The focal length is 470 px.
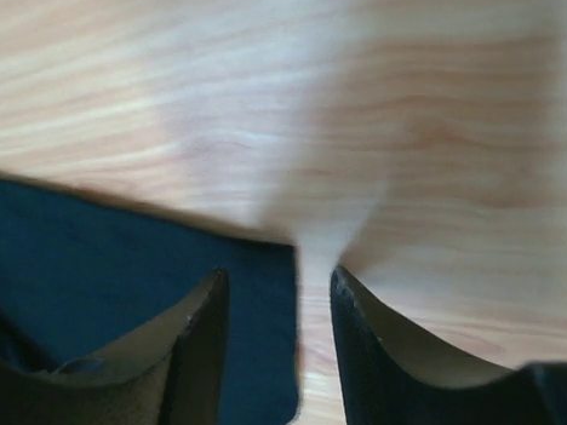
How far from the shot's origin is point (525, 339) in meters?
0.135

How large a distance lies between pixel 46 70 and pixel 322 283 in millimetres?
110

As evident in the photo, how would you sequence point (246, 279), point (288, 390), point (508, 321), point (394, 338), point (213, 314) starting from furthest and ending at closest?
point (288, 390)
point (246, 279)
point (508, 321)
point (213, 314)
point (394, 338)

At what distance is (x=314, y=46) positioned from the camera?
0.357 feet

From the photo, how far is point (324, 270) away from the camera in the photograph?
0.490 feet

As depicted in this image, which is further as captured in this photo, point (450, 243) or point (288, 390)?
point (288, 390)

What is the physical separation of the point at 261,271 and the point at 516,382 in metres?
0.125

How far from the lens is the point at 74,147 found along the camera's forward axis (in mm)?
160

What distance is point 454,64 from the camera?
3.92 inches

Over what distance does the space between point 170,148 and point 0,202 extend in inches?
3.97

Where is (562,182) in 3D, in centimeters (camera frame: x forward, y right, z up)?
(10.5, 6.3, 0.7)

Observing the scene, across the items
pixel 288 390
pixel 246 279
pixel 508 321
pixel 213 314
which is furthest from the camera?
pixel 288 390

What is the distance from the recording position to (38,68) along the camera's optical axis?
0.478ft

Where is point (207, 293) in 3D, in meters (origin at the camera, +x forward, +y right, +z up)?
(0.120, -0.019, -0.021)

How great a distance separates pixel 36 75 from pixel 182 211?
0.062 m

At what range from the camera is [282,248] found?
0.493 ft

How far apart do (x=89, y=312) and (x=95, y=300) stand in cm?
1.3

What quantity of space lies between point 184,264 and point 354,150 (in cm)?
8.4

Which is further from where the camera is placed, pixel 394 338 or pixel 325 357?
pixel 325 357

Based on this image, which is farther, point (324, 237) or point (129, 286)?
point (129, 286)

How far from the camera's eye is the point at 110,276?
7.81 inches

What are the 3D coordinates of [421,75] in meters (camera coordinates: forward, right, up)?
(0.104, 0.030, 0.030)

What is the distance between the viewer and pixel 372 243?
13.6cm
